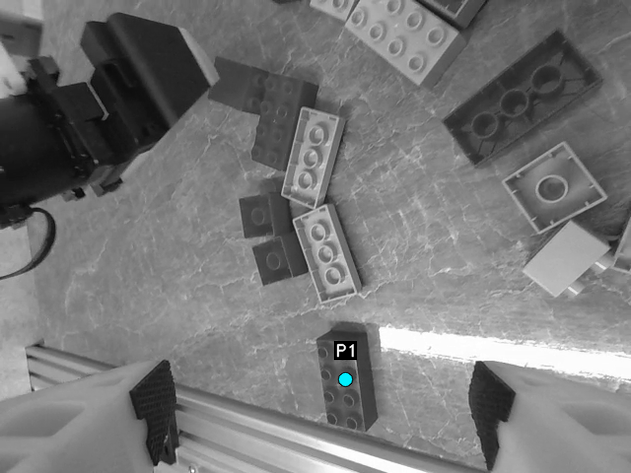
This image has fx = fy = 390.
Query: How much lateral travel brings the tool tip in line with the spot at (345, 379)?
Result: right by 0.017 metres
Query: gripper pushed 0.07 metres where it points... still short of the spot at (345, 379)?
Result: yes
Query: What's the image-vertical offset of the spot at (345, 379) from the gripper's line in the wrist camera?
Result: down by 0.134 metres
